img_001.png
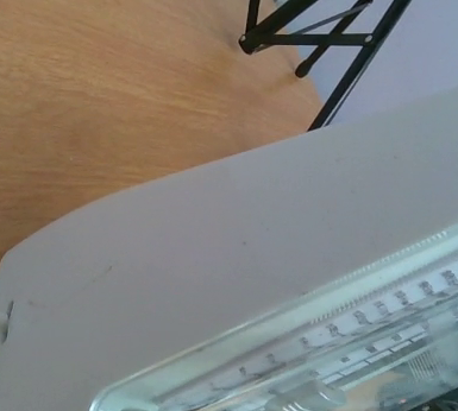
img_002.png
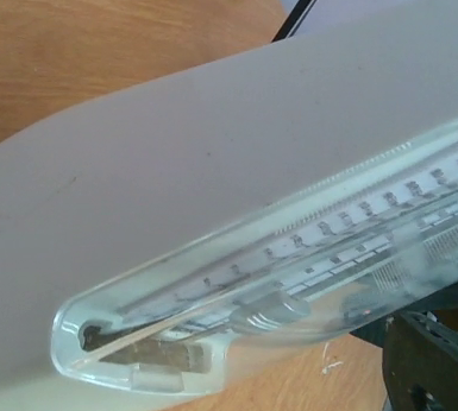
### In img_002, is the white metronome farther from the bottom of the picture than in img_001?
yes

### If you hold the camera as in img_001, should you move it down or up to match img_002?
down

